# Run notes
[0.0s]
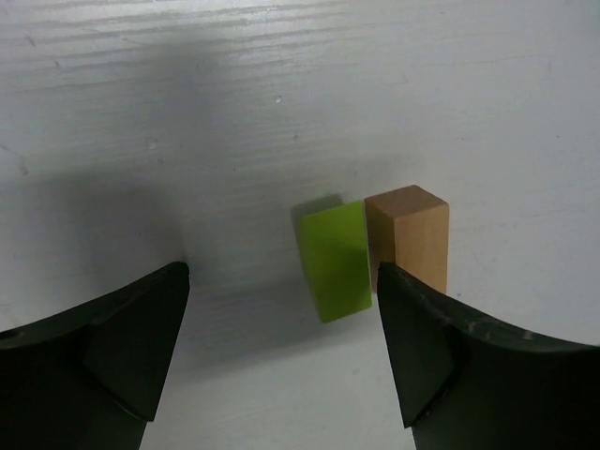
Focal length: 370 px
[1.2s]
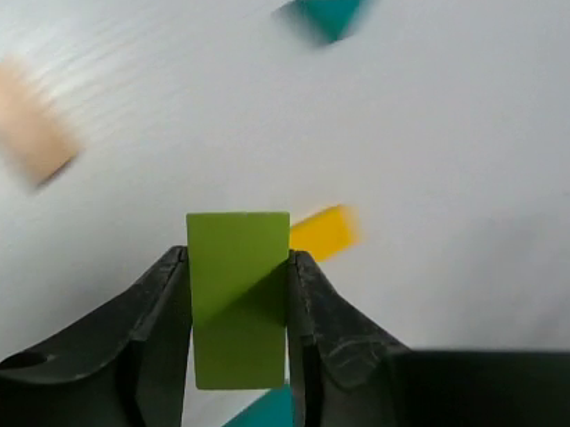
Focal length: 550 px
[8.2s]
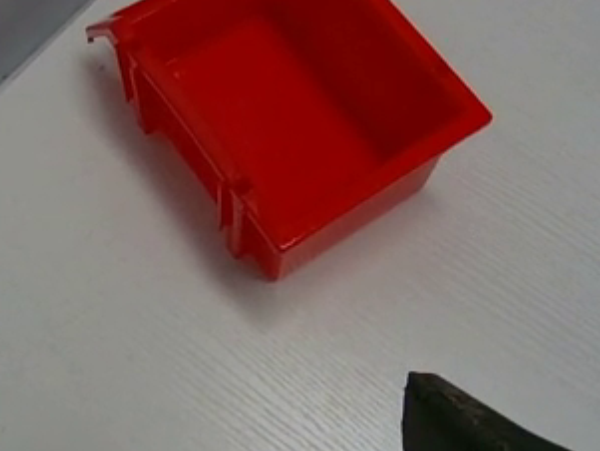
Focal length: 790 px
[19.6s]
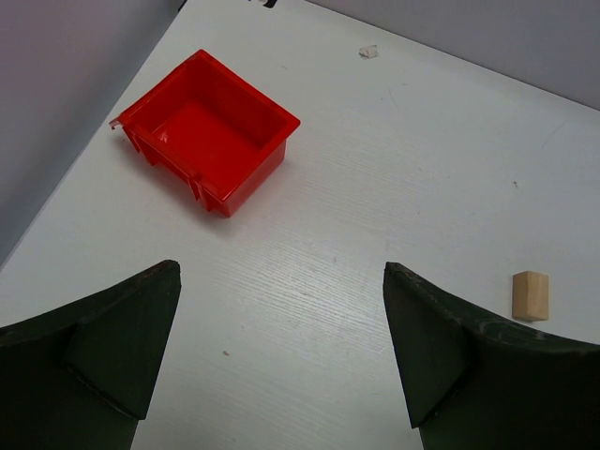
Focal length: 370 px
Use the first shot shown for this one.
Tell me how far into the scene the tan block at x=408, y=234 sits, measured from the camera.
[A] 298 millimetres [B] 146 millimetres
B
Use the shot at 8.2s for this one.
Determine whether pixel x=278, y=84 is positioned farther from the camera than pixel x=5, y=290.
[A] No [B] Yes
B
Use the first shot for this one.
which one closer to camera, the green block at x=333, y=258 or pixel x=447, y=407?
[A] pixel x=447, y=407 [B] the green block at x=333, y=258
A
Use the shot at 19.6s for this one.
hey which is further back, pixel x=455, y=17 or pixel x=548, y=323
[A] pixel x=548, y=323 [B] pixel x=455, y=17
B
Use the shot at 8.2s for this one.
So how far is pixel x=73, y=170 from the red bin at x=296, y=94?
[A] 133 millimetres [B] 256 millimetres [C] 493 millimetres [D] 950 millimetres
A
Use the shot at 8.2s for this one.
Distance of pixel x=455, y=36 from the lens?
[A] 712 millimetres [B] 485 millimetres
B
